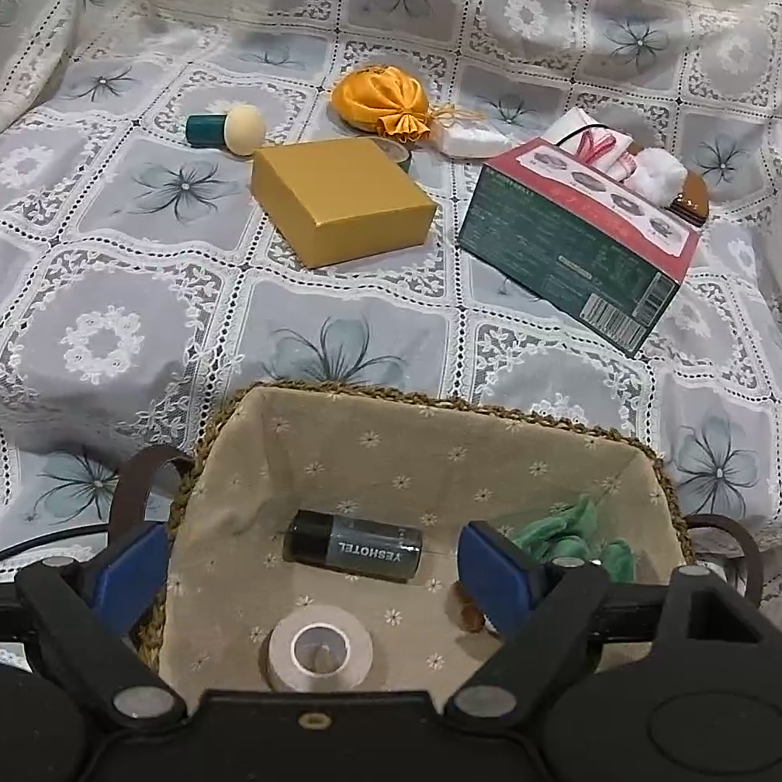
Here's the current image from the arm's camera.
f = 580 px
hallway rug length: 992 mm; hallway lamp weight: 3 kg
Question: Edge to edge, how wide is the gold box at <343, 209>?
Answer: ~10.0 cm

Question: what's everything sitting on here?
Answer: it's on a pale cloth with a floral and lace pattern.

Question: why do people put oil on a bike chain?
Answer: it cuts down friction and helps keep rust away.

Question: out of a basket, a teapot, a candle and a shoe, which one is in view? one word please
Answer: basket

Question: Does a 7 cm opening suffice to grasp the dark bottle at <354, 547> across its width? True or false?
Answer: true

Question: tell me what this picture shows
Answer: a gripper hangs over a cloth-lined basket with a few small items in it, with boxes and other odds and ends behind it.

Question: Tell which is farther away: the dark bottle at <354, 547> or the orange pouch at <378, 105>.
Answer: the orange pouch

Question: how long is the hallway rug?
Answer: 992 mm

